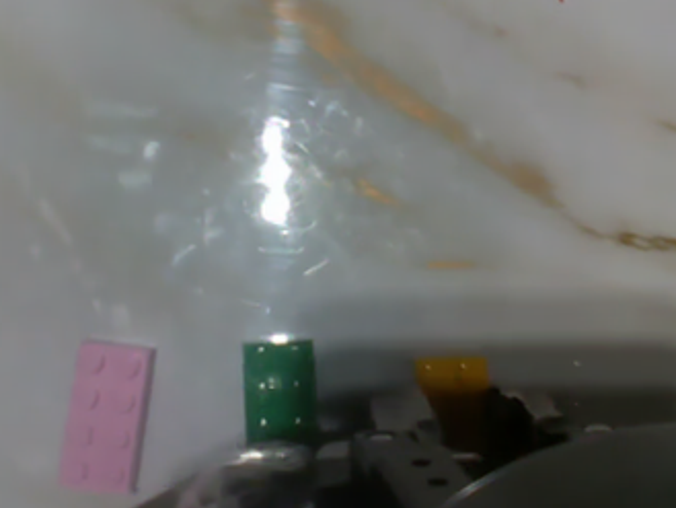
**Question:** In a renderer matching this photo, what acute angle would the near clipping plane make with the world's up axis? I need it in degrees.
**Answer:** 87

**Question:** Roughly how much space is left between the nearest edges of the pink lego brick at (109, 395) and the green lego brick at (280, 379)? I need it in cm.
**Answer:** 2.0

